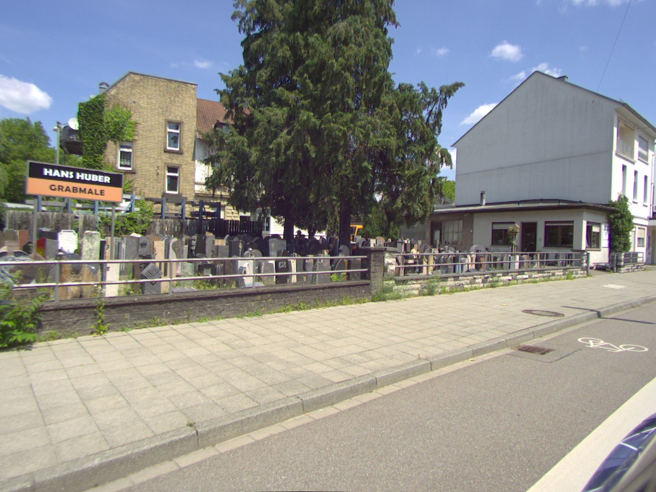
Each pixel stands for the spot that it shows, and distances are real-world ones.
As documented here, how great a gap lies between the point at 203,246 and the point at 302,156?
5.65 metres

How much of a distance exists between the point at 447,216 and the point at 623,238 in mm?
10811

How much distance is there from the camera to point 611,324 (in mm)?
8066

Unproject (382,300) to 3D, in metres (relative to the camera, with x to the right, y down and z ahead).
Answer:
(1.18, 1.13, 8.95)

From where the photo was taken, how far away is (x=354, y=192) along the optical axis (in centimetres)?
1462

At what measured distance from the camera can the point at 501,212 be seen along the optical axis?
2771cm

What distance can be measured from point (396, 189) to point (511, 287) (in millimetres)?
5600

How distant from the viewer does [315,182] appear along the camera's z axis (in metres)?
13.7

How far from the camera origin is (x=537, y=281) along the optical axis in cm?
1429

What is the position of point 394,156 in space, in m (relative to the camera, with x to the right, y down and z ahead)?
(2.11, -2.78, 13.17)

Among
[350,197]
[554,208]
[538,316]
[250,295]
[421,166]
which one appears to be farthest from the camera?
[554,208]

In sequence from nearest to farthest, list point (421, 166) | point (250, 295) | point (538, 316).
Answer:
point (250, 295) → point (538, 316) → point (421, 166)

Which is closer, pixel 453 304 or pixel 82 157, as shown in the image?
pixel 453 304

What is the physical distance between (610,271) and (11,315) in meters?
24.7

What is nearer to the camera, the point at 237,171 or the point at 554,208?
the point at 237,171

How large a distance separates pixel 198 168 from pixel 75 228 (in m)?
13.6

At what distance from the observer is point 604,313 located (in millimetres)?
9366

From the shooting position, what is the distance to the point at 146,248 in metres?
11.3

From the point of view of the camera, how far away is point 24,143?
70.9m

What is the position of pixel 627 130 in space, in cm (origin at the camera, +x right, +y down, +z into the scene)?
(2142, -802, 3038)

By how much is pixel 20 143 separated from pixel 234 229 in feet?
236

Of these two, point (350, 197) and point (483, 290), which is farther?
point (350, 197)

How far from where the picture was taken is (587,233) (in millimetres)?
23630
